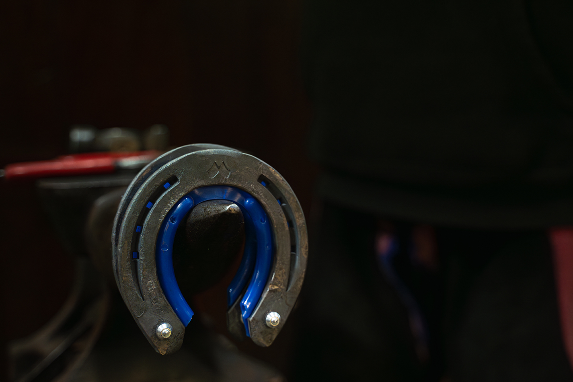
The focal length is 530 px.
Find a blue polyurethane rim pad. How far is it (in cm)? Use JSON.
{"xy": [251, 221], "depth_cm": 34.5}
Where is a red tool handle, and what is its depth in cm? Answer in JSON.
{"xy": [79, 165], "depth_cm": 48.2}
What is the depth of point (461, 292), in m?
0.673
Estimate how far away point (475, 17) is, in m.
0.593
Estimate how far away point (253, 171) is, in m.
0.326
